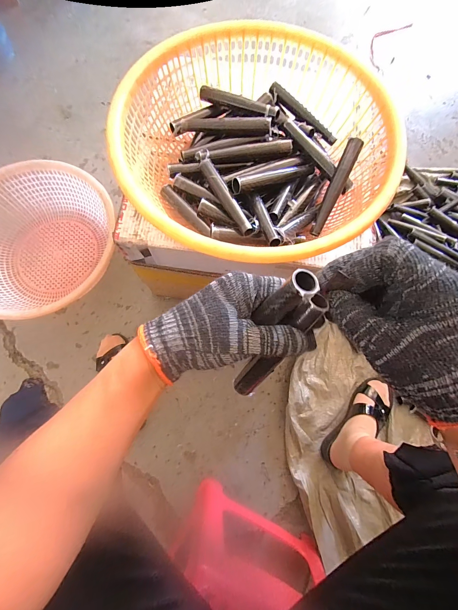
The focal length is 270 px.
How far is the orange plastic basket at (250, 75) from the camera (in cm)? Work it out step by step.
Opposite edges: (105, 142), (407, 142)
True size ≈ 47.1 cm
Size in pixels = 407 - 105 = 302 px
Distance from the camera = focal length * true size / size in pixels = 270 * 47.1 / 302 = 42.1 cm
